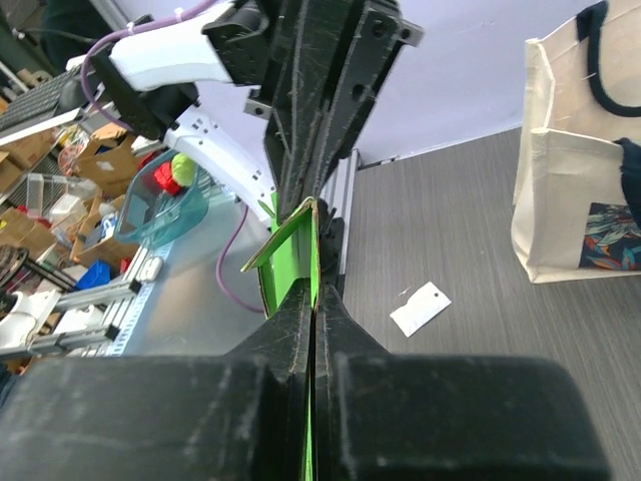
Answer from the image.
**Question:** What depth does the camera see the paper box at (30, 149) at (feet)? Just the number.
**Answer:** 11.1

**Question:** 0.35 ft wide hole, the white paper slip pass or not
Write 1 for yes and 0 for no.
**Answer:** 1

